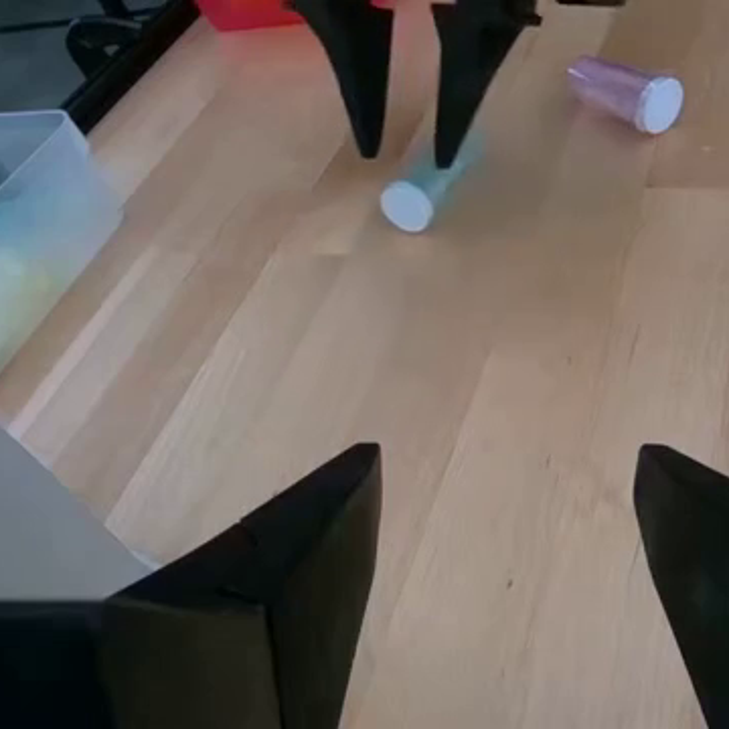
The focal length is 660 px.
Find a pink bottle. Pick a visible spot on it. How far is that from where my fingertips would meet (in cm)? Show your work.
Where the fingertips would meet: at (507, 486), depth ~ 11.0 cm
Pink bottle: at (640, 98), depth ~ 33.4 cm
Forward = object depth - fingertip depth = 33.4 - 11.0 = 22.4 cm
Right of the fingertips ~ 8.9 cm
Down from the fingertips ~ -15.9 cm
Distance = sqrt(forward**2 + right**2 + down**2) = sqrt(22.4**2 + 8.9**2 + (-15.9)**2) = 28.9 cm
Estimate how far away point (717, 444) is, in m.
0.24
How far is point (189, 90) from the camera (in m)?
0.51
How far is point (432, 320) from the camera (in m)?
0.30
